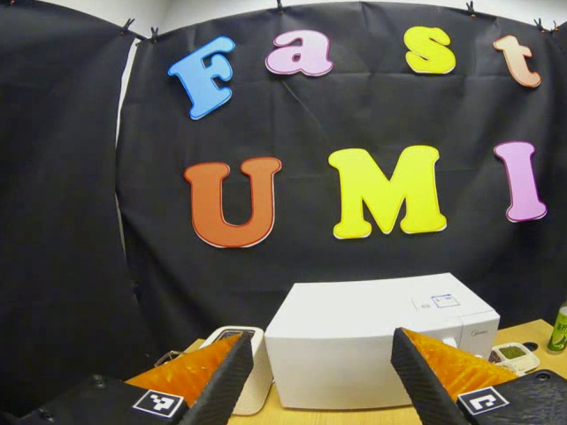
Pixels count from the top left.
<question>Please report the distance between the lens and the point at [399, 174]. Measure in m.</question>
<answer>about 0.737 m</answer>
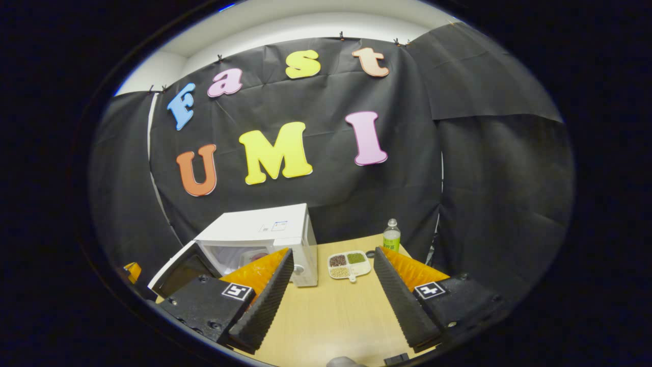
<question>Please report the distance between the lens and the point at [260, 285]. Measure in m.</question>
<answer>about 0.076 m</answer>
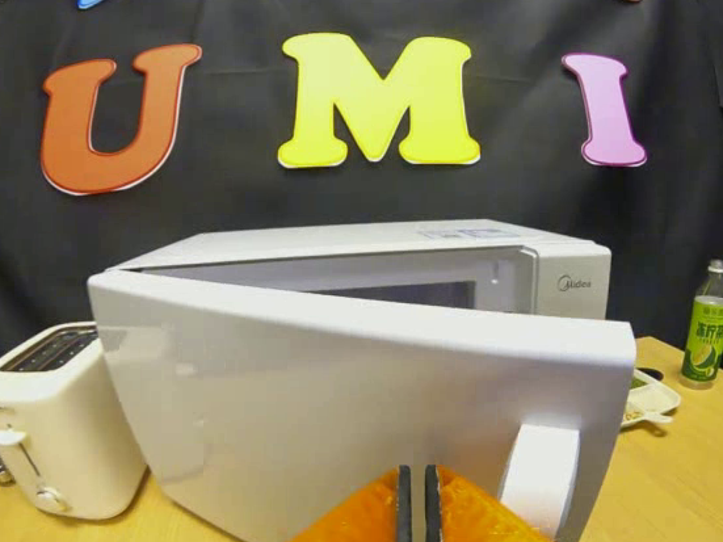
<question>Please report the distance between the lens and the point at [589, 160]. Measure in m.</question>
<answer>about 0.677 m</answer>
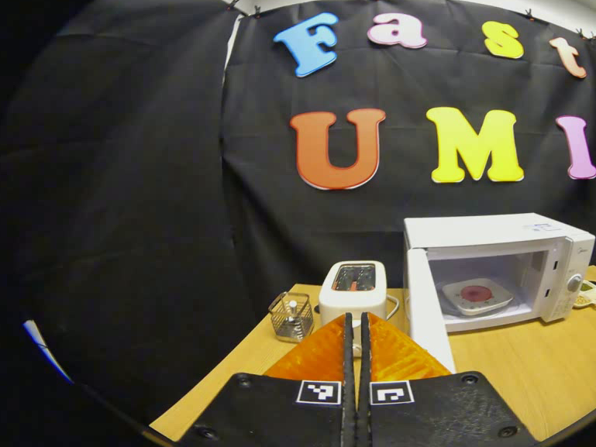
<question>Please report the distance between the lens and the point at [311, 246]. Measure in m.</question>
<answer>about 0.787 m</answer>
